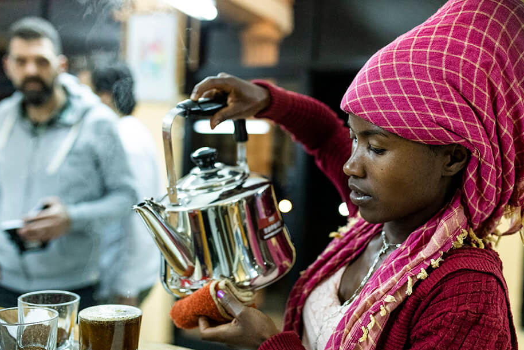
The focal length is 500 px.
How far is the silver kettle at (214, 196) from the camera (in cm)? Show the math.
Edges: (180, 101), (253, 291)
Real span ≈ 34.6 cm
Span in pixels = sqrt((253 - 180)^2 + (291 - 101)^2) = 204 px
Depth = focal length * real span / span in pixels = 500 * 34.6 / 204 = 84.8 cm
